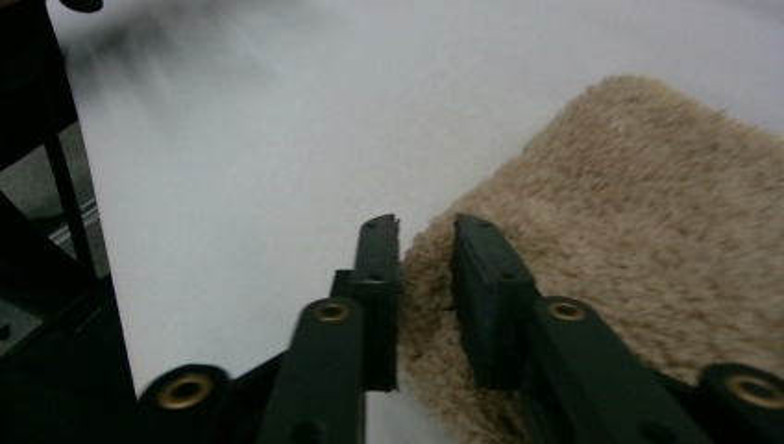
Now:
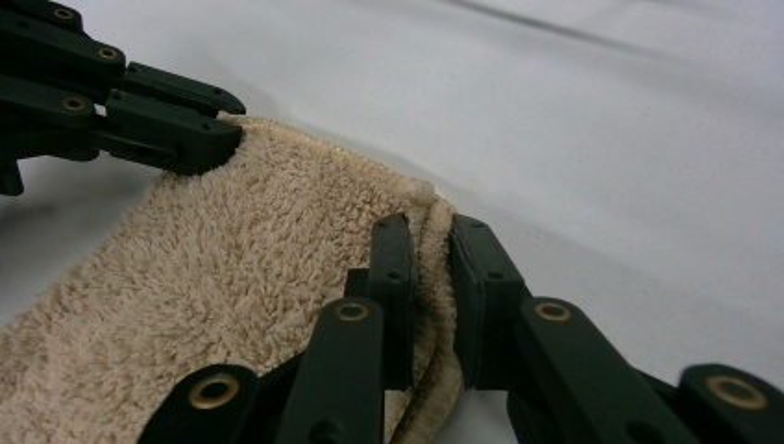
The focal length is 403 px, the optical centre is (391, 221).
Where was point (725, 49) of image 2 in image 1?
out of view
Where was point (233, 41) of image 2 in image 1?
[572, 20]
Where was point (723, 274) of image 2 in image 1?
out of view
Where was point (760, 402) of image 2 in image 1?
on the gripper
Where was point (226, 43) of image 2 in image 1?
[562, 20]
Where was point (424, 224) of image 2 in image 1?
moved
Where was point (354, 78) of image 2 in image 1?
[760, 90]
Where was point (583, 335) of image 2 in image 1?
on the gripper
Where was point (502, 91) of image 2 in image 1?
out of view
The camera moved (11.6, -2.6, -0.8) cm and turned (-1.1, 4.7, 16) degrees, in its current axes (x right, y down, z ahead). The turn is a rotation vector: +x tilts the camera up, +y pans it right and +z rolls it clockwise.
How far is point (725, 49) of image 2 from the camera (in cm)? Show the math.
Same point in image 1: out of view, so can't triangulate
Depth by eye ≈ 11.7 cm
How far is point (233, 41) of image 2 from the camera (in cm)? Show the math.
Same point in image 1: (572, 20)
Lens distortion: small
Without the rotation = (572, 20) rotated by (1.1, -4.7, -16) degrees = (474, -21)
Parallax in x = 474 − 233 = 241 px
Pixels from centre = 474 − 391 = 83 px
Depth = (focal length × move right − pixels from centre × move ahead) ÷ parallax = (403 × 11.6 − 83 × (-0.8)) ÷ 241 = (4674.8 − (-66.4)) ÷ 241 = 4741.2 ÷ 241 = 19.7 cm
